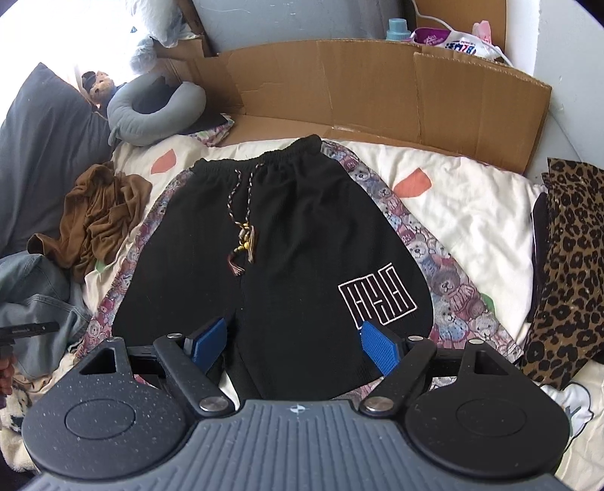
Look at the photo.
[request] Guess how far the cream bedsheet seen at (464, 212) is from the lens. (in centimeters) Answer in a sentence.
[reply] The z-distance from the camera to the cream bedsheet seen at (464, 212) is 38.5 cm.
[request] Report the point-to-point distance between the crumpled brown garment seen at (102, 215) and the cream bedsheet seen at (464, 212). (in centimeters) Answer in a sentence.
[reply] The straight-line distance between the crumpled brown garment seen at (102, 215) and the cream bedsheet seen at (464, 212) is 74.3 cm.
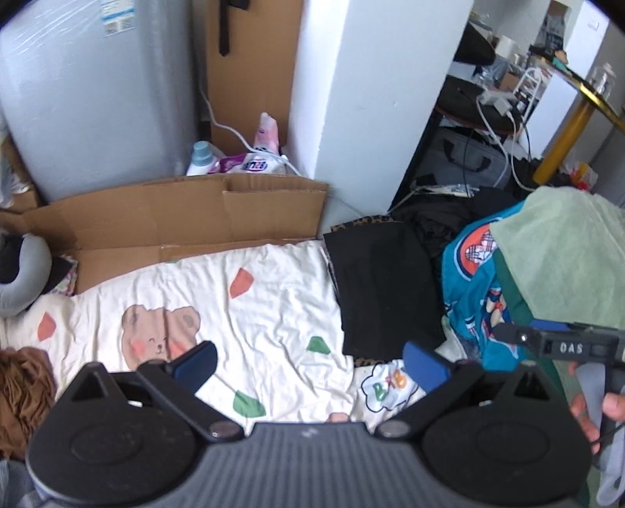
[request] Guess how far the white bear-print sheet seen at (219, 313) is from the lens. (in centimeters) Answer in a sentence.
[reply] The z-distance from the camera to the white bear-print sheet seen at (219, 313) is 63.8 cm.
[request] Report the point-to-point distance between the folded black garment seen at (383, 289) and the white bear-print sheet seen at (219, 313). (in centimeters) Answer in a sentence.
[reply] The straight-line distance between the folded black garment seen at (383, 289) and the white bear-print sheet seen at (219, 313) is 37.1 cm.
